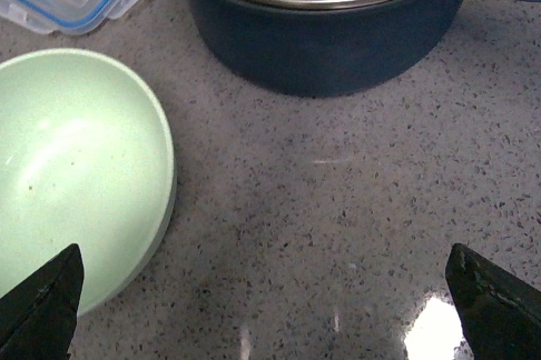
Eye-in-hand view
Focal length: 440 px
Question: What is the distance that the fingertips are from the green bowl located at <48, 156>? Tell me briefly.
Answer: Right now, the green bowl located at <48, 156> is 192 mm from the gripper tips.

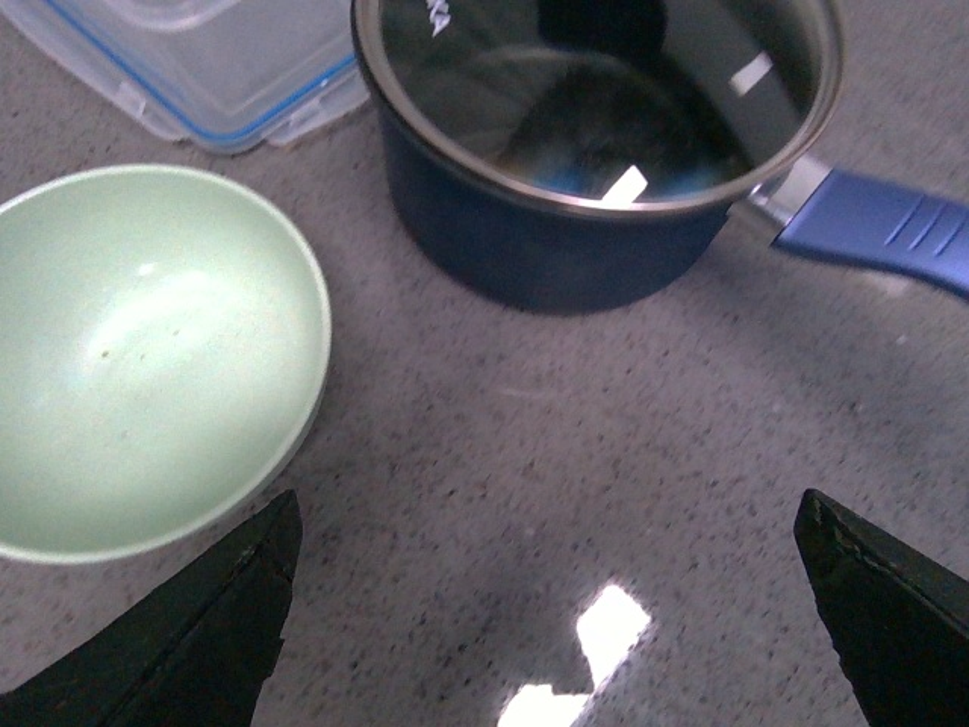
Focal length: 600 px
Question: What is the distance that the fingertips are from the green bowl located at <167, 303>? Tell me briefly.
Answer: Right now, the green bowl located at <167, 303> is 205 mm from the gripper tips.

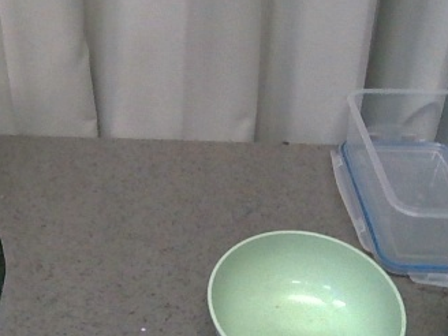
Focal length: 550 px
Question: What is the distance that the fingertips are from the green bowl located at <306, 312>? Tell me briefly.
Answer: Right now, the green bowl located at <306, 312> is 365 mm from the gripper tips.

